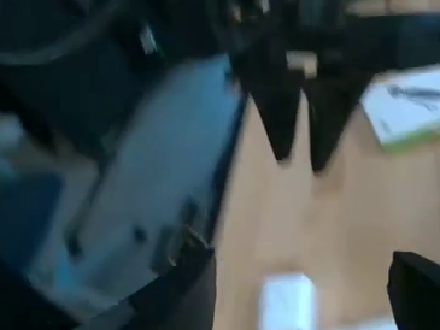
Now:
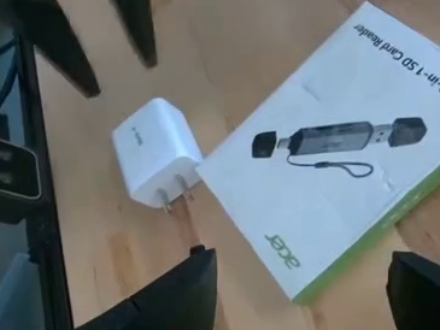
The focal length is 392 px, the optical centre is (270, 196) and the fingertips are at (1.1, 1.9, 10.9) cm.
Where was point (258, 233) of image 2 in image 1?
out of view
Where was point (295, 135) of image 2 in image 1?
out of view
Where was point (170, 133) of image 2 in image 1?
[300, 310]
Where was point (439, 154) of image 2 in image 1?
out of view
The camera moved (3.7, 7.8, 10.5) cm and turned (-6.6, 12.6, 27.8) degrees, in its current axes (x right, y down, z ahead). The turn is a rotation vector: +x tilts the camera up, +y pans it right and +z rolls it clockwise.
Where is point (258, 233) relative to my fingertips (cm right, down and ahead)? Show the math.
Match in image 1: out of view, so can't triangulate
Depth by eye ≈ 17.0 cm
Right of the camera = (x − centre x) × depth / focal length = (258 − 270) × 17.0 / 392 = -0.5 cm
Down from the camera = (y − centre y) × depth / focal length = (233 − 196) × 17.0 / 392 = 1.6 cm
Offset = (right, down, depth) − fingertips = (-0.5, 1.6, 17.0) − (1.1, 1.9, 10.9) = (-1.6, -0.3, 6.1) cm
Between the fingers? no
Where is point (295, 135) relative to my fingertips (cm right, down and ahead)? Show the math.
Match in image 1: out of view, so can't triangulate
Depth by eye ≈ 17.6 cm
Right of the camera = (x − centre x) × depth / focal length = (295 − 270) × 17.6 / 392 = 1.1 cm
Down from the camera = (y − centre y) × depth / focal length = (135 − 196) × 17.6 / 392 = -2.7 cm
Offset = (right, down, depth) − fingertips = (1.1, -2.7, 17.6) − (1.1, 1.9, 10.9) = (0.0, -4.6, 6.7) cm
Between the fingers? no
